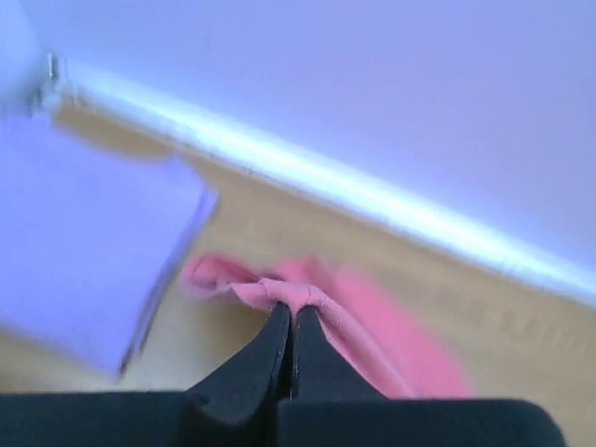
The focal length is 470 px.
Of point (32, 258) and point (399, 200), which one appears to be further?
point (399, 200)

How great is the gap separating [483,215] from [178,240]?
372 mm

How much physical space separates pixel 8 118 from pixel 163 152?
17.5 centimetres

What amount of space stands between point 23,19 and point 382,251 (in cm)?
49.0

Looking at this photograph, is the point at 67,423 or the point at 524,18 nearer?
the point at 67,423

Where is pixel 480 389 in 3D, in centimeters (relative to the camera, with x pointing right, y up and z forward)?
(22.1, -20.0, 54.3)

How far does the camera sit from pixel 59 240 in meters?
0.503

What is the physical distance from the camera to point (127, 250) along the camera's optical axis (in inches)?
19.92

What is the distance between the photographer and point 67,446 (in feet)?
0.103

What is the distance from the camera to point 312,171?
60.8 centimetres

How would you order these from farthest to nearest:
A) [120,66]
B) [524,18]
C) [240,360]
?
[120,66] → [524,18] → [240,360]

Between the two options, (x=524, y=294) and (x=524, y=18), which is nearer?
(x=524, y=18)

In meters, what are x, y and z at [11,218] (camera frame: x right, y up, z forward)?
(-0.305, 0.005, 0.507)

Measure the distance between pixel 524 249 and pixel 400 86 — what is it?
1.019 feet

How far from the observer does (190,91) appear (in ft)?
1.841

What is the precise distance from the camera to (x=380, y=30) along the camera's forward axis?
405 millimetres

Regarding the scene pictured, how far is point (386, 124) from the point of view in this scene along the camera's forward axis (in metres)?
0.500

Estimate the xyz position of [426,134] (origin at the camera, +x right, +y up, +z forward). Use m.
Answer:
(0.136, 0.093, 0.492)

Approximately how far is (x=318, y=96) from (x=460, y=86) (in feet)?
0.478

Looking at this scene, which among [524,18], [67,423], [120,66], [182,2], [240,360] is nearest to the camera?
[67,423]

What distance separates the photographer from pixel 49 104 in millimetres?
595

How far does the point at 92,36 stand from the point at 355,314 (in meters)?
0.428

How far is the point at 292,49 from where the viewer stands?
456mm
